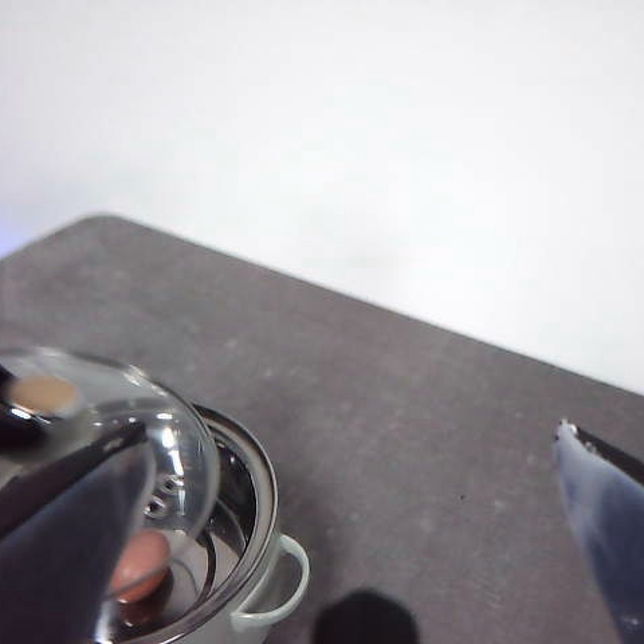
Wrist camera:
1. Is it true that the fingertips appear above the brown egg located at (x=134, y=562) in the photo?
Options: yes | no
yes
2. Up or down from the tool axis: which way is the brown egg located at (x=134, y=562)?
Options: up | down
down
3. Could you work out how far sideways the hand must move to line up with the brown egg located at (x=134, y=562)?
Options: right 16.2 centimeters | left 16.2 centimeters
left 16.2 centimeters
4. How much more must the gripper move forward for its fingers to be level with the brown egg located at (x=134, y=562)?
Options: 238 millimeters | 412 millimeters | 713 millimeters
238 millimeters
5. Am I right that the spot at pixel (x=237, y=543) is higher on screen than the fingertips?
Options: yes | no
no
